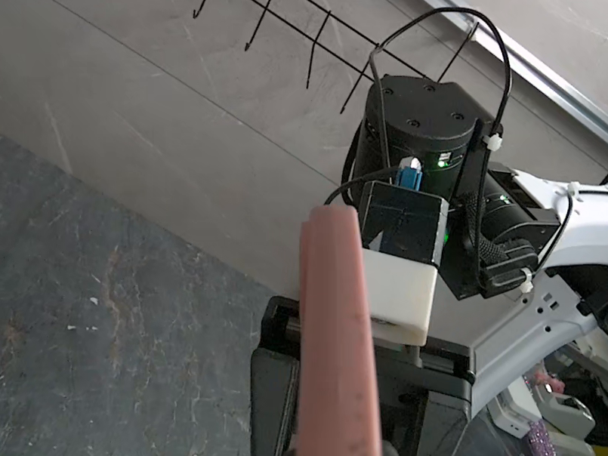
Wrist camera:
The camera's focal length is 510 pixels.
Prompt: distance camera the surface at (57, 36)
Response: 28.6 in

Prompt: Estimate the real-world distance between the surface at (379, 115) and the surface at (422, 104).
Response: 1.1 in

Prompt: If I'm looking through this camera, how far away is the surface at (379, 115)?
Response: 9.6 in

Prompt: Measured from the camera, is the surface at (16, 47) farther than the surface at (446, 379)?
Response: yep

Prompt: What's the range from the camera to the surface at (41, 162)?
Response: 29.0 in

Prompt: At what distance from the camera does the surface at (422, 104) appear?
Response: 10.0 in

